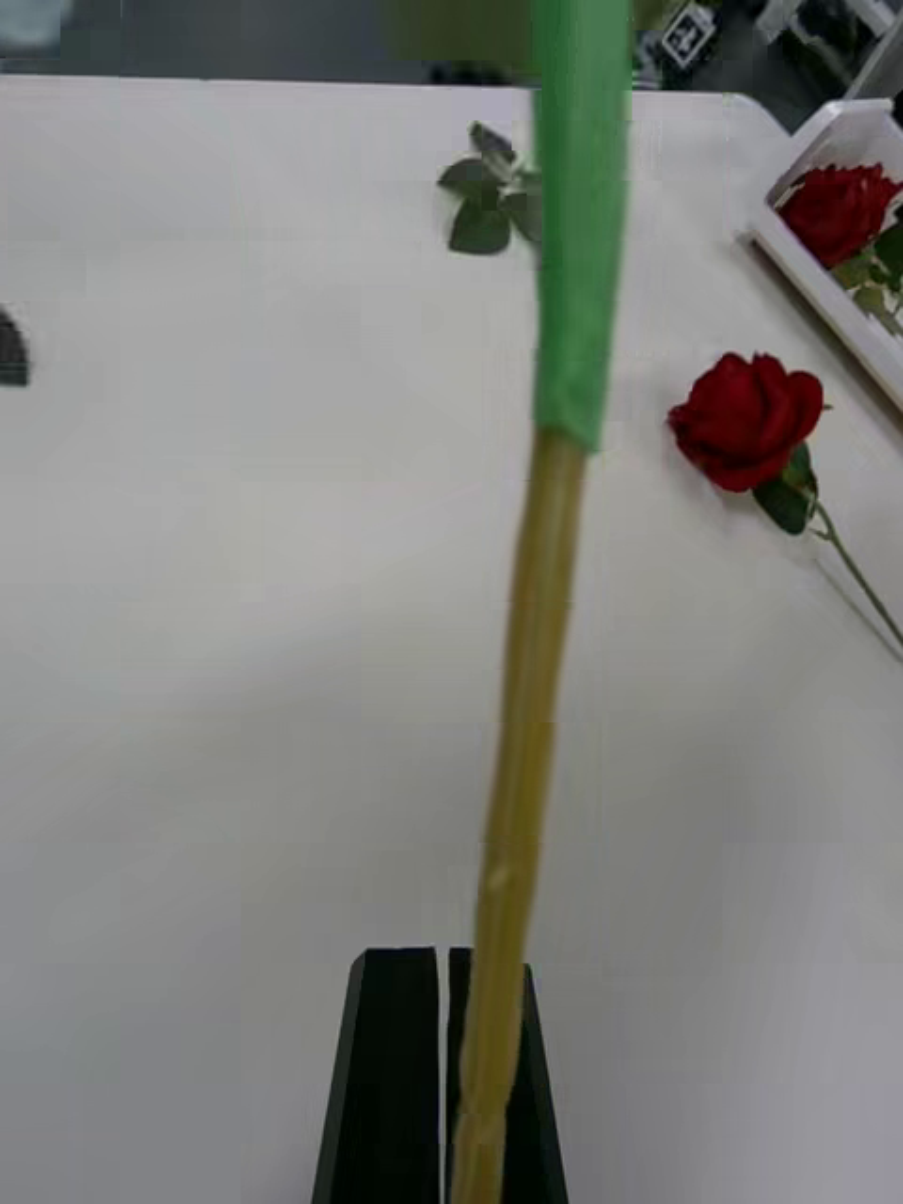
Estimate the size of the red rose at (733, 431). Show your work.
Physical size ≈ 7.7 cm
Edge pixels: (701, 469), (785, 372)
Apparent size = √((785 - 701)² + (469 - 372)²) = 128 px
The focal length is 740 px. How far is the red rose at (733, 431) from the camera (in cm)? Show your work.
Distance from the camera = focal length · physical size / apparent size = 740 · 7.7 / 128 = 44.5 cm
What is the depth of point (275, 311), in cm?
35.6
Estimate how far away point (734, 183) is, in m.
0.788
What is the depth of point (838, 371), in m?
0.698
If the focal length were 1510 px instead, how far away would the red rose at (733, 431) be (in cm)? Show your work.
Distance from the camera = focal length · physical size / apparent size = 1510 · 7.7 / 128 = 90.8 cm
